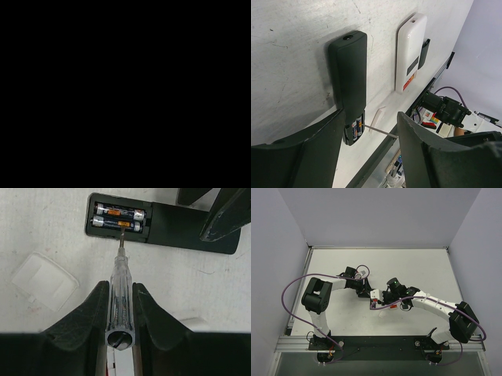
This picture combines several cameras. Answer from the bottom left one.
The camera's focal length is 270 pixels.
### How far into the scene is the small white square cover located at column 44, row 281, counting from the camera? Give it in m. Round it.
About 0.23 m

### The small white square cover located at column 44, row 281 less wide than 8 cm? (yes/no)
Yes

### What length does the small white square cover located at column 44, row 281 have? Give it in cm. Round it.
About 5 cm

